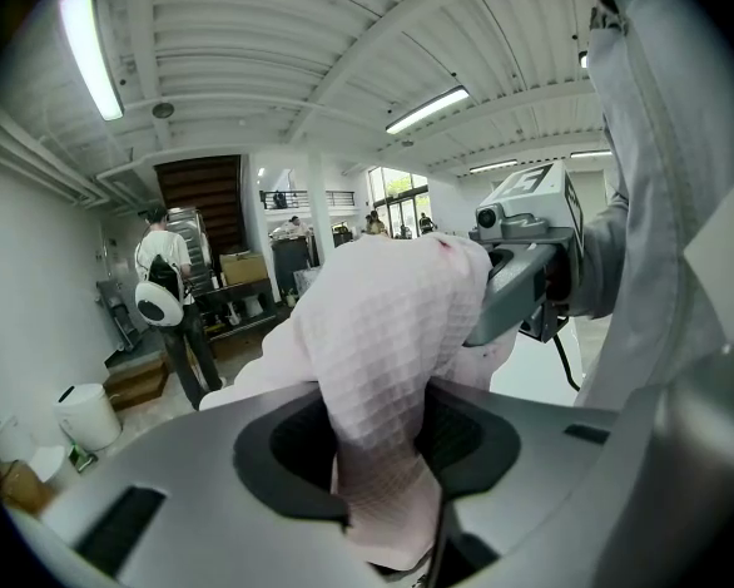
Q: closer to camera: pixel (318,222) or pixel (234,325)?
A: pixel (234,325)
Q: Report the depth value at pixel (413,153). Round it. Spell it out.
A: eleven feet
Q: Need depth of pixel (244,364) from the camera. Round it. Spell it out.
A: six feet
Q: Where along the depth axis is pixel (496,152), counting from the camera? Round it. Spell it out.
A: ten feet
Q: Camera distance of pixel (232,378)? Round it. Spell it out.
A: five feet
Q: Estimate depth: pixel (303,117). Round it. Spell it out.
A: six feet
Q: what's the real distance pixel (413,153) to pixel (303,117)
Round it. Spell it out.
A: nine feet
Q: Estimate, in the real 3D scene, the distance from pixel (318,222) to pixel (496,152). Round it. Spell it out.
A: fourteen feet
